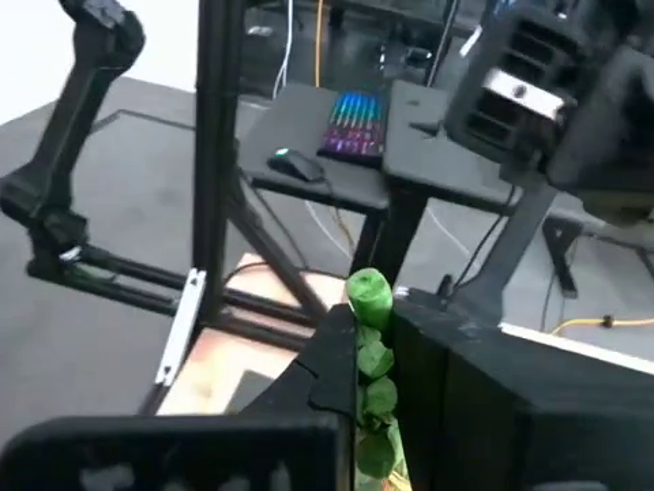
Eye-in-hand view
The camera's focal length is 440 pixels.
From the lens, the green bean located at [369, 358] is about 9 cm away.
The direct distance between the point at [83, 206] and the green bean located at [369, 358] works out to 239 cm.
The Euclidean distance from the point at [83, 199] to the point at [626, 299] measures 293 cm.
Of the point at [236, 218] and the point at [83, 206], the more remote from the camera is the point at [83, 206].
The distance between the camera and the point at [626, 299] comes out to 243 cm.
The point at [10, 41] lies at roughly 248 cm from the camera.
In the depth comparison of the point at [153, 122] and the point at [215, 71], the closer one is the point at [215, 71].
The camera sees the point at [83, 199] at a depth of 220 cm.
